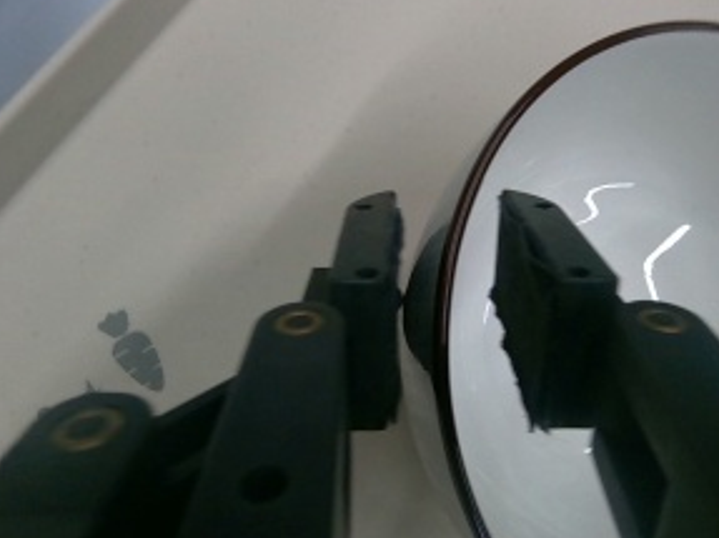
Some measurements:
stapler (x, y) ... No stapler in view.
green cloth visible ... False.
